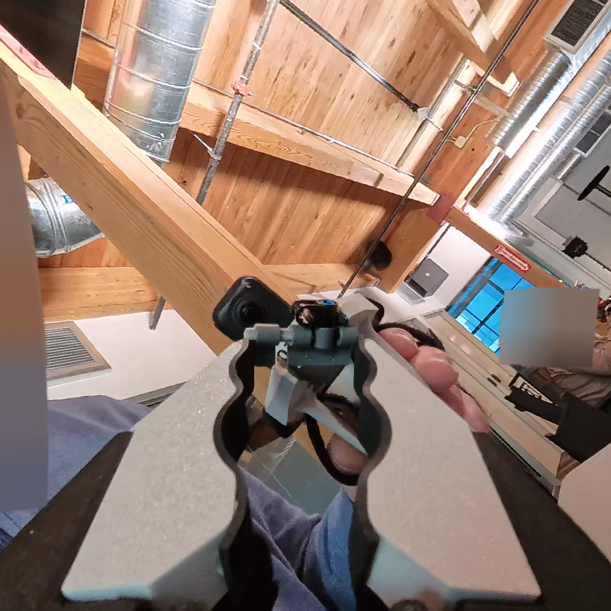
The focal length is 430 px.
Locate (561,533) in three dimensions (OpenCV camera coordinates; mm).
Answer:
(43, 39, 65)

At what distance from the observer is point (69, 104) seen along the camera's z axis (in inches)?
51.06

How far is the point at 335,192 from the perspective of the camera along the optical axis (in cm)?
441.9

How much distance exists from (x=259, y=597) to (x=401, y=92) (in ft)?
14.82

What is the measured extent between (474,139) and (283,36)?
3028mm

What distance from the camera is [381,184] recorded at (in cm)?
418.0

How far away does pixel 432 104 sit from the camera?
4.68 metres

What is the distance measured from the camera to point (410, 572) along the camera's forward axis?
0.196ft

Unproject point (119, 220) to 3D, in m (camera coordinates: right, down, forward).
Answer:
(-0.465, -0.192, 1.118)

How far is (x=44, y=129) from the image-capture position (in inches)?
49.42

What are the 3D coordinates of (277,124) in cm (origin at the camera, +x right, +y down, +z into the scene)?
(-18.5, -114.5, 311.4)

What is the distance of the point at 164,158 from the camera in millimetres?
1765

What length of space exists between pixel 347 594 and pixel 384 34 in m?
3.97

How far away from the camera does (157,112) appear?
1648mm

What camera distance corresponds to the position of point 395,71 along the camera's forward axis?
3969 mm
